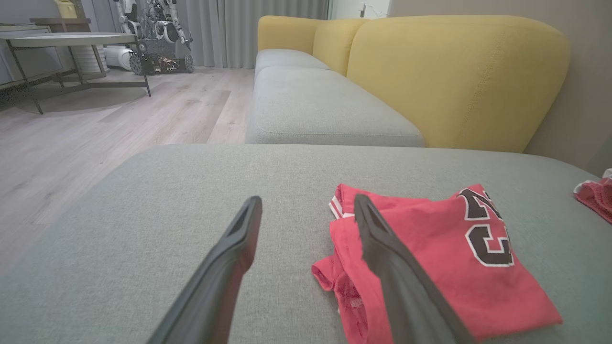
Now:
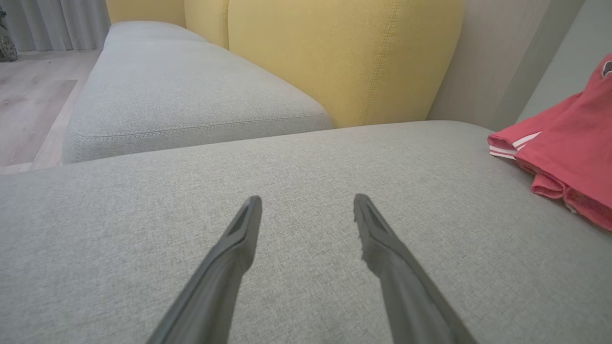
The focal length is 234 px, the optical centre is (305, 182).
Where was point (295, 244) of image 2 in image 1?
[383, 193]
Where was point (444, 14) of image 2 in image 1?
[545, 62]
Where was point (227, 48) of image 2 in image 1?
[345, 75]
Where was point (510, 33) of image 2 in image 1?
out of view
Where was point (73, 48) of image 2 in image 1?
[227, 66]
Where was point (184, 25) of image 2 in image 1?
[311, 52]
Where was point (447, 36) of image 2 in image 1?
[549, 80]
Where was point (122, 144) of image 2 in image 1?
[283, 138]
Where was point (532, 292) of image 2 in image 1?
[520, 249]
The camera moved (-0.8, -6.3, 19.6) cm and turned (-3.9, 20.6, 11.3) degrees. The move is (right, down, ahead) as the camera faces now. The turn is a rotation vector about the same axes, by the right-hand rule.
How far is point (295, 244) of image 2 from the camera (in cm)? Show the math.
In image 1: (383, 193)
Lens distortion: small
Without the rotation = (383, 193) rotated by (3.9, -20.6, -11.3) degrees = (296, 170)
Shift in y = 170 - 244 = -74 px
Pixels from centre = 170 - 182 = -12 px
Depth = (focal length * move down - pixels from centre * move ahead) / shift = (234 * (-6.3) - (-12) * 19.6) / (-74) = (-1474.2 - (-235.2)) / (-74) = -1239 / (-74) = 16.7 cm
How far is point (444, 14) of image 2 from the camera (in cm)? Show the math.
In image 1: (545, 62)
Lens distortion: too large to triangulate
Estimated depth ≈ 52.3 cm
